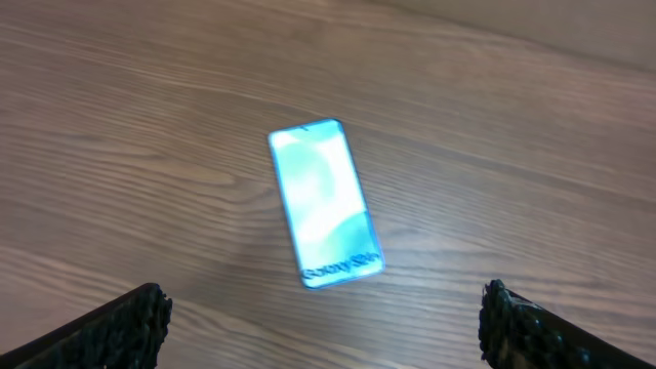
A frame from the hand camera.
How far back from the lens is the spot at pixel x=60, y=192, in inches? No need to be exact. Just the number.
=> 13
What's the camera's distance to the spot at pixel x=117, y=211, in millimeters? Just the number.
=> 326
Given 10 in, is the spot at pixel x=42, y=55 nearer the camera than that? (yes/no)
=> No.
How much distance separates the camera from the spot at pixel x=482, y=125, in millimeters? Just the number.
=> 358
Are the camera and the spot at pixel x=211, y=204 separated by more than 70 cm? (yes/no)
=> No.
